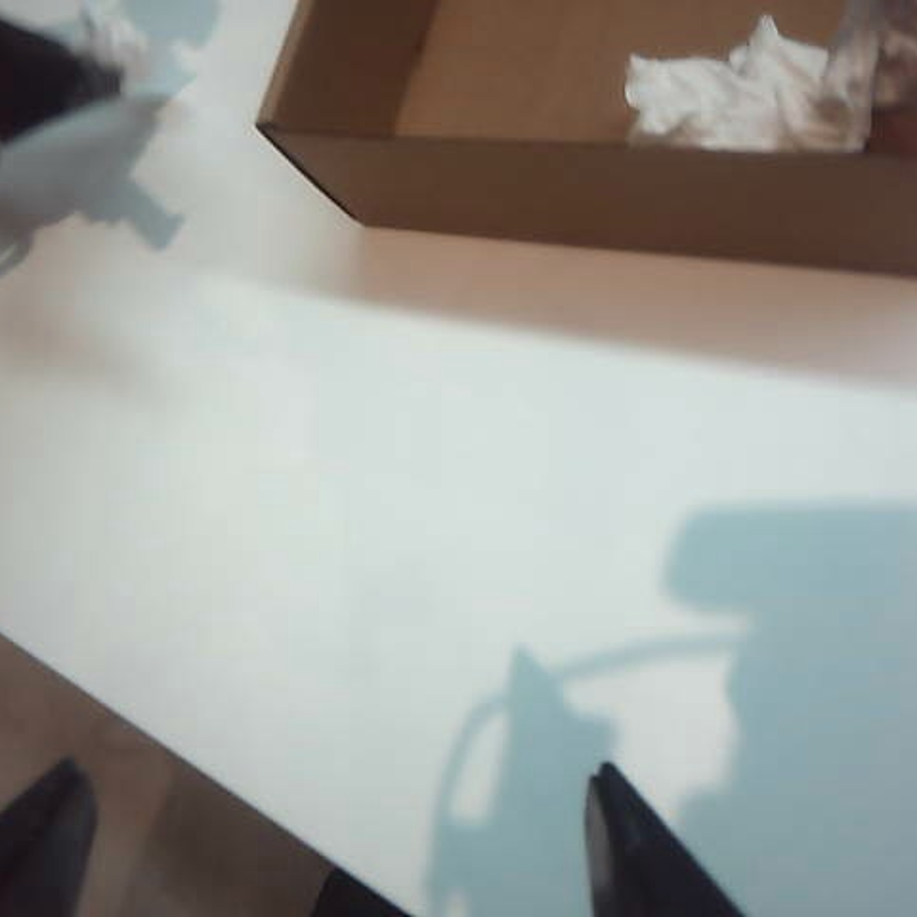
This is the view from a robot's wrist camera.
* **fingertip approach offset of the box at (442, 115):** 10.8 in
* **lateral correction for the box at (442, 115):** right
